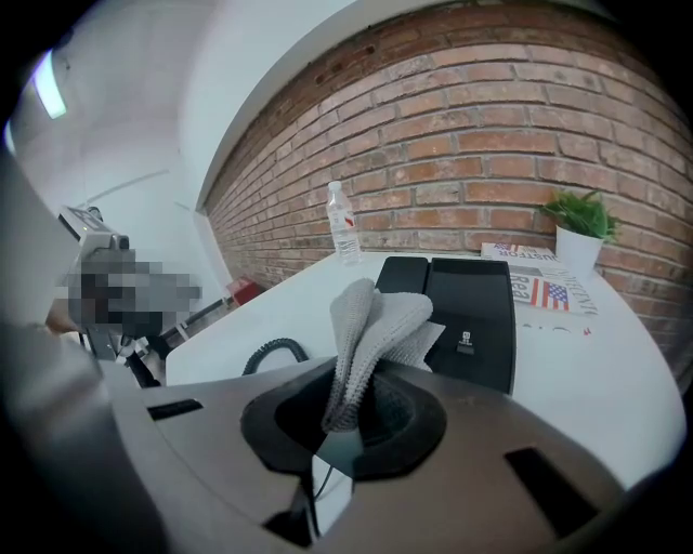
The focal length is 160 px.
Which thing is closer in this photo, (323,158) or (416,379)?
(416,379)

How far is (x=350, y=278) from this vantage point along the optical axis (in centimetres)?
39.6

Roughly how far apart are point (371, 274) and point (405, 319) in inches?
11.64

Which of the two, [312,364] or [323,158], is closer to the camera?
[312,364]

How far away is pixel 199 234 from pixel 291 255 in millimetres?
2075

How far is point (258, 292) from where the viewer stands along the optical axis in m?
1.226

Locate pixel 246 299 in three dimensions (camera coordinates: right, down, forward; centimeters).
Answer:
(-79.9, 18.4, 116.5)

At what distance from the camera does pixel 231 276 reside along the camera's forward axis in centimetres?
213.4

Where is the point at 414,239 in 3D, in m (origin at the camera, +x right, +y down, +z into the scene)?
(0.190, -0.104, 0.442)

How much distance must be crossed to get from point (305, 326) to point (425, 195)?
0.411 metres

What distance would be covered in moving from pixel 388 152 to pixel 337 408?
514 millimetres

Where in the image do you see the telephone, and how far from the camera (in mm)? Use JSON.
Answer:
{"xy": [470, 299], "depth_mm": 110}

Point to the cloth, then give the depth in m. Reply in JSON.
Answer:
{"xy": [374, 320], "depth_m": 0.103}

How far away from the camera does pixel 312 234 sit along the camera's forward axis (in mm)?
686

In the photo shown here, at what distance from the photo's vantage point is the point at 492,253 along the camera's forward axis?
277 millimetres

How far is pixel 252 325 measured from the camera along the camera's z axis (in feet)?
0.940

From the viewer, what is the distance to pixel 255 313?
0.326m

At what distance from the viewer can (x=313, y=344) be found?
0.722ft

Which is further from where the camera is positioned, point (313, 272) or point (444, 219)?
point (313, 272)
